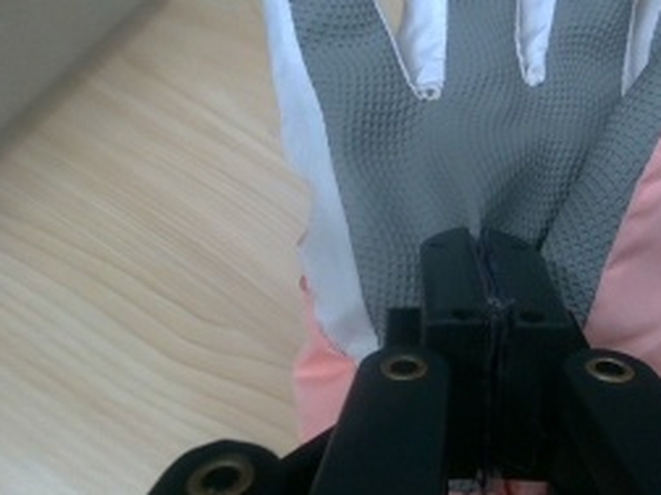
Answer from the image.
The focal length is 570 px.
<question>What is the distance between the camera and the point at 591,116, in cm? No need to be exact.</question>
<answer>Around 13 centimeters</answer>
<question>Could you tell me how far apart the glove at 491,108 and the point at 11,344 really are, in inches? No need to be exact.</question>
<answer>Around 9 inches</answer>
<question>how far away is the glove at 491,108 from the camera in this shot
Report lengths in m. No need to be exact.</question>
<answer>Around 0.13 meters</answer>
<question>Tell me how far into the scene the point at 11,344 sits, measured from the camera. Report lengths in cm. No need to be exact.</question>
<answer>Around 25 centimeters</answer>
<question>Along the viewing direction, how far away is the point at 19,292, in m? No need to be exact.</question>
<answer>Around 0.27 meters</answer>
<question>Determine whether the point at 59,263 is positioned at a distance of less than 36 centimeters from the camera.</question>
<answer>Yes</answer>
